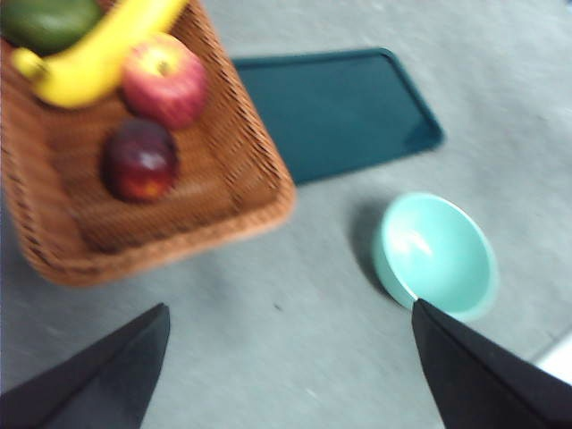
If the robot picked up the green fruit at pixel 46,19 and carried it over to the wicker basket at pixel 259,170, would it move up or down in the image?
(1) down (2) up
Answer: 1
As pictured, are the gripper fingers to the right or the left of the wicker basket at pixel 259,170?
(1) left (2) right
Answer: 2
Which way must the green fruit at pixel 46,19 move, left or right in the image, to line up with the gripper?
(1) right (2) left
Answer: 1
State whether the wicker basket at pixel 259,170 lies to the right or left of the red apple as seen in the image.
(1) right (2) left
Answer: 1
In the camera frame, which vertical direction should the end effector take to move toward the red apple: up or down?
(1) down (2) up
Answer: 2
